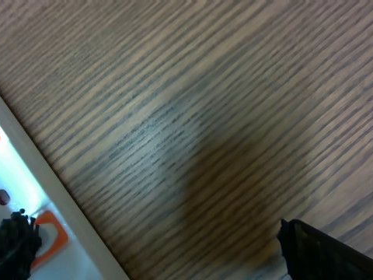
- sideways alignment to the red switch @ 51,232: Left: 5 centimetres.
- sensor-to-red switch @ 51,232 distance: 10 centimetres.
